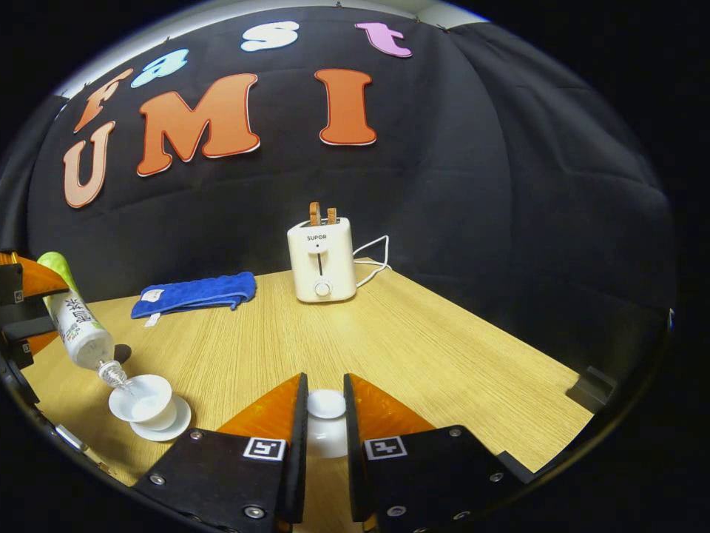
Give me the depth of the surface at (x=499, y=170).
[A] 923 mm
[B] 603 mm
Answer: B
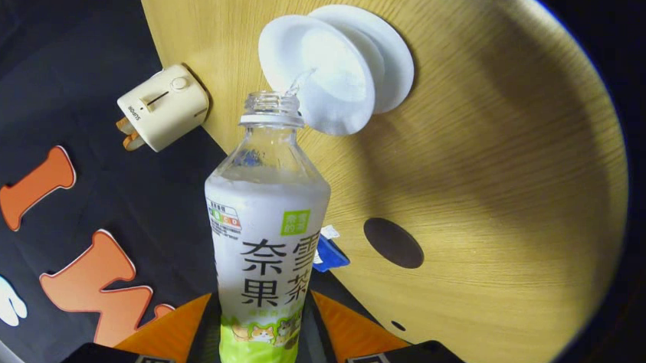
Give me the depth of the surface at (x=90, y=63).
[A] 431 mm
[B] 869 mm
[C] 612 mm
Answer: A
